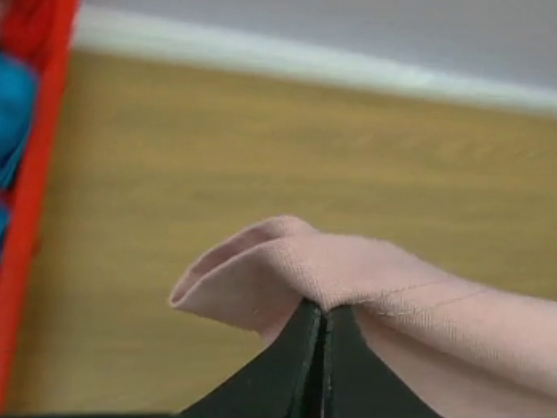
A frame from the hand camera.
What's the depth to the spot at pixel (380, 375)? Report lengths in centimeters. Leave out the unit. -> 9.4
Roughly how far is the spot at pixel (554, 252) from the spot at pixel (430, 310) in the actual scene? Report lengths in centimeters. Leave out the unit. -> 45.0
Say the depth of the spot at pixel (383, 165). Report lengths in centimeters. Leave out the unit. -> 54.5
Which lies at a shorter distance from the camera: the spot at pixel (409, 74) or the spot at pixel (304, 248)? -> spot at pixel (304, 248)
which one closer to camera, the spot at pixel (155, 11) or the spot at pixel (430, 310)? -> spot at pixel (430, 310)
